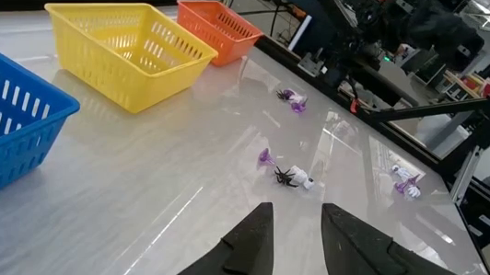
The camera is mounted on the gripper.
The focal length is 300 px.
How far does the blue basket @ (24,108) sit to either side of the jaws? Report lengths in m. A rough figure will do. left 0.18
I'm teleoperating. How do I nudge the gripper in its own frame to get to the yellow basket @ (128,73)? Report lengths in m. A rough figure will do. left 0.14, up 0.04 and forward 0.18
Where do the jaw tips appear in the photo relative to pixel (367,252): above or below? above
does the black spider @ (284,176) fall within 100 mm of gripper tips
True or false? false
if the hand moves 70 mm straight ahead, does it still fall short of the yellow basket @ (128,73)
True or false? true
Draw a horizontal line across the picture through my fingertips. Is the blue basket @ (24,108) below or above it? above
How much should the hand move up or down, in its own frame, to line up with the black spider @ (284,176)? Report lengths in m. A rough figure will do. down 0.08
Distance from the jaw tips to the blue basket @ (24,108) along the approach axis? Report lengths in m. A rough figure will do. 0.10
